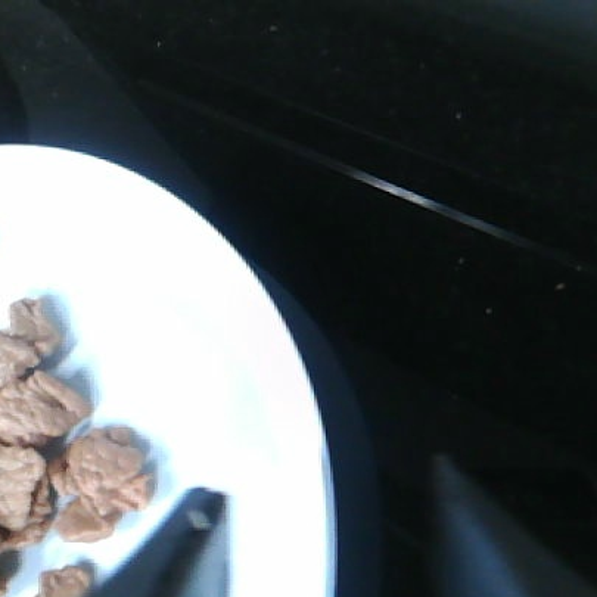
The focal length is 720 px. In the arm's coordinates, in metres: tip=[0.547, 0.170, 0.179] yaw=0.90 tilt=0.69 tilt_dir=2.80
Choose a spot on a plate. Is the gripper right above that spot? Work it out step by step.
Plate: at (182, 353)
Spot straight below the gripper: (385, 539)
Gap right in the picture ≈ -0.045 m
Gap up in the picture ≈ 0.044 m
Picture right, in the arm's axes = (cos(yaw), sin(yaw)) = (cos(0.90), sin(0.90)) = (0.622, 0.783)
Picture up, in the arm's axes = (-sin(yaw), cos(yaw)) = (-0.783, 0.622)
Move = gap right · picture right + gap up · picture up = -0.045 · (0.622, 0.783) + 0.044 · (-0.783, 0.622) = (-0.062, -0.008) m
Target = tip + move = (0.547, 0.170) + (-0.062, -0.008) = (0.485, 0.162) m
Distance to move = √((-0.062)² + (-0.008)²) = 0.063 m
Lined up (within 0.02 m)? 0.063 ≥ 0.02, so no
